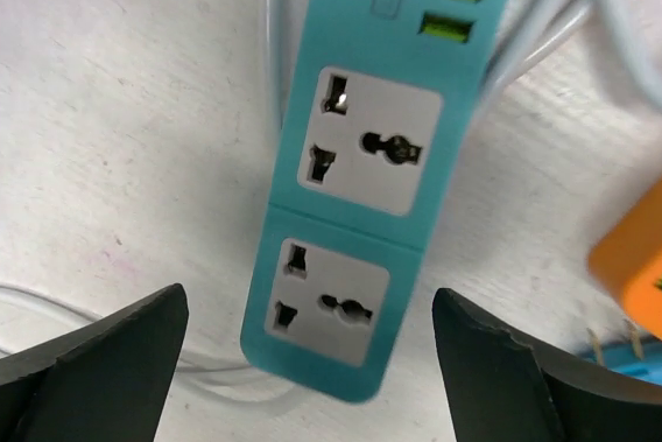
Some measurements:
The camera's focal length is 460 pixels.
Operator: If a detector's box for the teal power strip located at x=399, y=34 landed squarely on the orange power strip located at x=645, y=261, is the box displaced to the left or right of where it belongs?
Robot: Right.
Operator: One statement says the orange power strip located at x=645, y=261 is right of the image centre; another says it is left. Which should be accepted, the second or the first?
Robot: The first.
